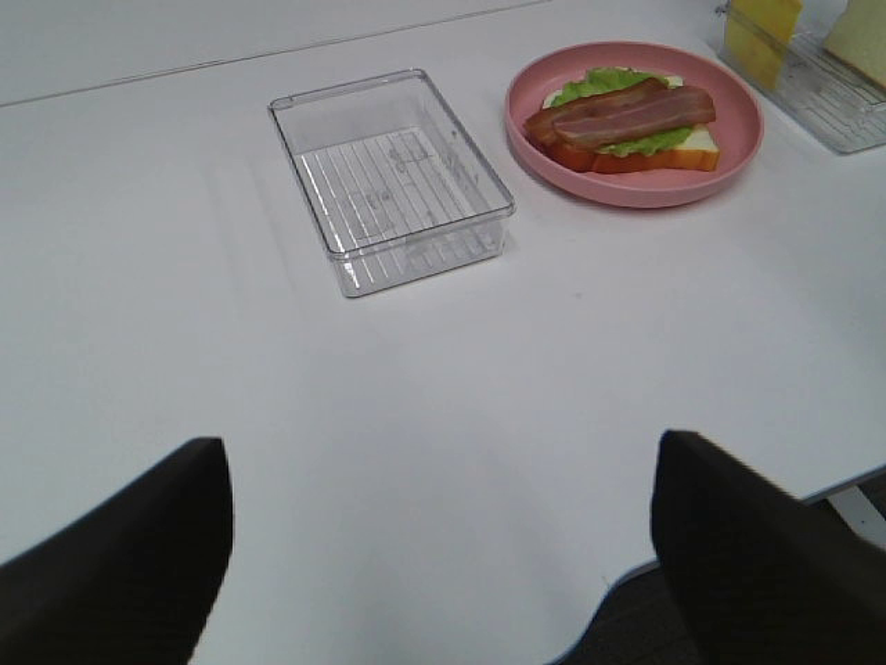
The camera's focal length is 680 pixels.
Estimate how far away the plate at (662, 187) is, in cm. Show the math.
Actual size: about 20.3 cm
Edge pixels: (505, 124), (762, 124)
Apparent size = 762 - 505 = 257 px
Distance = focal length * actual size / apparent size = 680 * 20.3 / 257 = 53.7 cm
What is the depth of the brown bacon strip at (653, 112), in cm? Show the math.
Actual size: about 13.4 cm
Edge pixels: (559, 135), (712, 99)
Apparent size = sqrt((712 - 559)^2 + (135 - 99)^2) = 157 px
Distance = focal length * actual size / apparent size = 680 * 13.4 / 157 = 58.0 cm
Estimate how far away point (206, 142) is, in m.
0.592
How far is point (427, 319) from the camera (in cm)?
46.2
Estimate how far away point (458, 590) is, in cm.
34.5
